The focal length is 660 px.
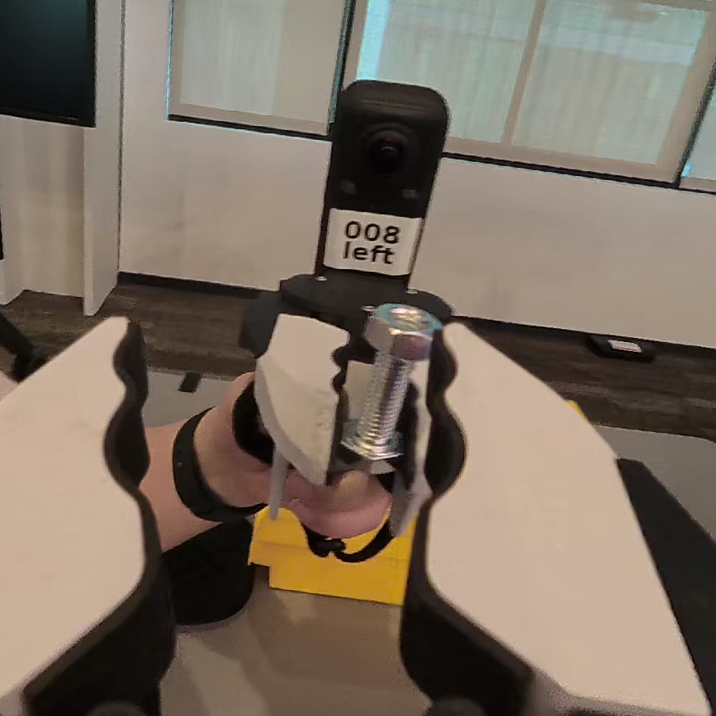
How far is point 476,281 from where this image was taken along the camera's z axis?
310.1cm

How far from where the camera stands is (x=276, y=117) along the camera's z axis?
2819 mm

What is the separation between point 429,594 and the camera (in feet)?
0.241

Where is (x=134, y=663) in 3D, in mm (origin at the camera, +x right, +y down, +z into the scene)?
(-25, 33, 70)

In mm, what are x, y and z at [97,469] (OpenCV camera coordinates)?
(-36, 15, 86)

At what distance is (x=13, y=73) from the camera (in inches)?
50.26

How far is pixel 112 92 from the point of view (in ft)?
8.228

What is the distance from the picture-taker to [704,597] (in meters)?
0.076

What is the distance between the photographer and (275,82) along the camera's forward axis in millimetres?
2758

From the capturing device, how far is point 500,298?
3142 mm

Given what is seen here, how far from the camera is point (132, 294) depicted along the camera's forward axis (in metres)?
2.881

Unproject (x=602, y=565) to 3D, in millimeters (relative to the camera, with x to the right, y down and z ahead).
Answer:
(27, 24, 79)

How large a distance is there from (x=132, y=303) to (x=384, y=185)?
8.954 feet
